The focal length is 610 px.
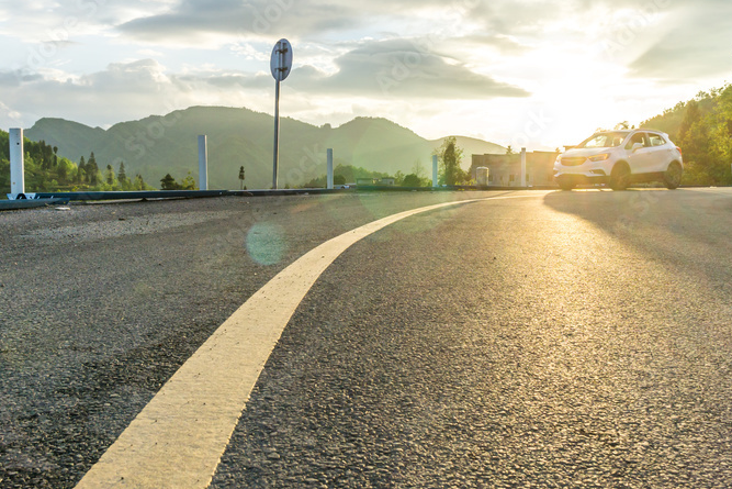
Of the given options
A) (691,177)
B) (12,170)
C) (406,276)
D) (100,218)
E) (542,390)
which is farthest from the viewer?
(691,177)

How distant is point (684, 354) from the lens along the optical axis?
231 cm

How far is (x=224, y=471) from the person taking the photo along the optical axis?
136 centimetres

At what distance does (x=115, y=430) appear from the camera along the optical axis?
5.14 ft

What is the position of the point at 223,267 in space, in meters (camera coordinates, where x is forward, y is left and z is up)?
(4.00, 0.92, -0.15)

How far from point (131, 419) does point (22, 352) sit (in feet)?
2.88

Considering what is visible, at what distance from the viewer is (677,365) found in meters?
2.17

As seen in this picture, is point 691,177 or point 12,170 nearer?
point 12,170

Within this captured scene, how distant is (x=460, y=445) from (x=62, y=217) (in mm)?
6719

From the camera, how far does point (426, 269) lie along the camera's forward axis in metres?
3.96

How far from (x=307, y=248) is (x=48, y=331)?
2.46 meters

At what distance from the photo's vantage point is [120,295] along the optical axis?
3.20 m

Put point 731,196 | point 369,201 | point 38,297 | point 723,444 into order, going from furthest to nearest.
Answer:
point 731,196 > point 369,201 > point 38,297 > point 723,444

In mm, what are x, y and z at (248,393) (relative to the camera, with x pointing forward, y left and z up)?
(1801, 339, -428)

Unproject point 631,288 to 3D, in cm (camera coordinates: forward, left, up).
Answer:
(350, -150, -24)

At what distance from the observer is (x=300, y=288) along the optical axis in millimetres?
3296

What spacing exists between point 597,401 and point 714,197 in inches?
532

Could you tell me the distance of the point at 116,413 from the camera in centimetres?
168

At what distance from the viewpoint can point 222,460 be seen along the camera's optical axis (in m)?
1.40

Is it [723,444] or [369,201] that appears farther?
[369,201]

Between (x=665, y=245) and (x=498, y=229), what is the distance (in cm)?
157

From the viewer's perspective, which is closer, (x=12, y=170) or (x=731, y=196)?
(x=12, y=170)

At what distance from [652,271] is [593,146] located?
1425 cm
